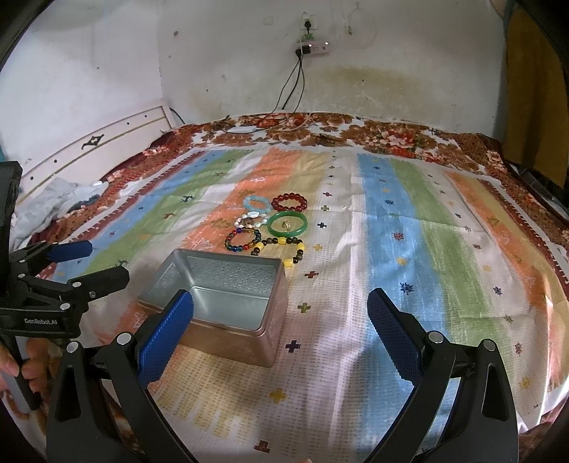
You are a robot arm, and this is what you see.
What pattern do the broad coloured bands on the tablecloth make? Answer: stripes
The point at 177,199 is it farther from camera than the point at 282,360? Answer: Yes.
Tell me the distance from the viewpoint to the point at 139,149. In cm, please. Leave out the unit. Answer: 94.8
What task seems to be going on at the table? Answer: sorting bracelets into a container
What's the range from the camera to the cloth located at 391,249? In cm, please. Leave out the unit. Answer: 32.5
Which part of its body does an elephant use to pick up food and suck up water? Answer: An elephant uses its trunk.
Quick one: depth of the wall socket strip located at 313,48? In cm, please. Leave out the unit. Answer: 75.4
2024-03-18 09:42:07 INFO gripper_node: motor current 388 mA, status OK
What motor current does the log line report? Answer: 388 mA
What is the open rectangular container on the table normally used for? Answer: holding or storing small items
